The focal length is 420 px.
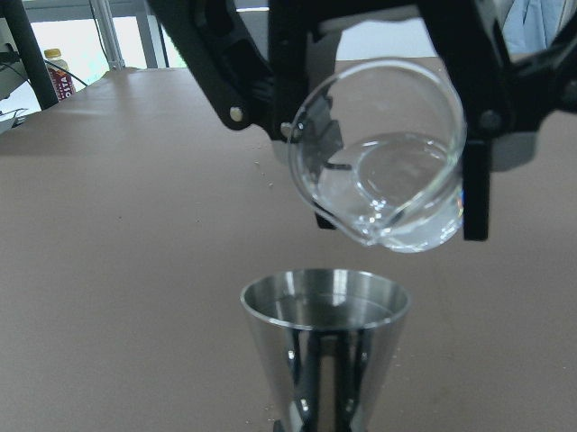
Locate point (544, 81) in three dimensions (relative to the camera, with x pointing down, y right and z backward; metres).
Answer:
(-0.044, 0.082, -0.134)

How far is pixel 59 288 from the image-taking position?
1.278 feet

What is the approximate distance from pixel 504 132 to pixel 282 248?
1.005 ft

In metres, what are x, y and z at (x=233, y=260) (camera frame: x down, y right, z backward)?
(0.041, -0.055, -0.411)

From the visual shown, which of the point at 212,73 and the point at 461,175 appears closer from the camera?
the point at 461,175

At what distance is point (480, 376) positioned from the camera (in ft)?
0.938

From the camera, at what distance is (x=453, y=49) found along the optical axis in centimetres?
12.1

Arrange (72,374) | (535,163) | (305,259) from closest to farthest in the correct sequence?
(72,374)
(305,259)
(535,163)

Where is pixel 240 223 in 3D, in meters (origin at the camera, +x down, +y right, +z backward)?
(0.006, -0.054, -0.465)

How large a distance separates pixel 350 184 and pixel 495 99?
5.3cm

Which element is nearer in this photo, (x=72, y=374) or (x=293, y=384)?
(x=293, y=384)

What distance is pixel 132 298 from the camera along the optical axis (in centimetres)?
37.2

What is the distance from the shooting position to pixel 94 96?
950 mm

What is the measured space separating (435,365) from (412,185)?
201 mm

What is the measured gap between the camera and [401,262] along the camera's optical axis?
394 mm

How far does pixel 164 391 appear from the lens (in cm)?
28.9

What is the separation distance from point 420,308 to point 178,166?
40.2cm

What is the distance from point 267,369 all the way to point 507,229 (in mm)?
389

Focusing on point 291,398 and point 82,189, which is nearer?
point 291,398

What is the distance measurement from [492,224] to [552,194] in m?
0.105

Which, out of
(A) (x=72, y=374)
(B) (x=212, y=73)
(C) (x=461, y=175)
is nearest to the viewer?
(C) (x=461, y=175)

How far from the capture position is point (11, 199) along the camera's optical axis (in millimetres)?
546

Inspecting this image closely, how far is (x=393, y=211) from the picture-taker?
145 mm
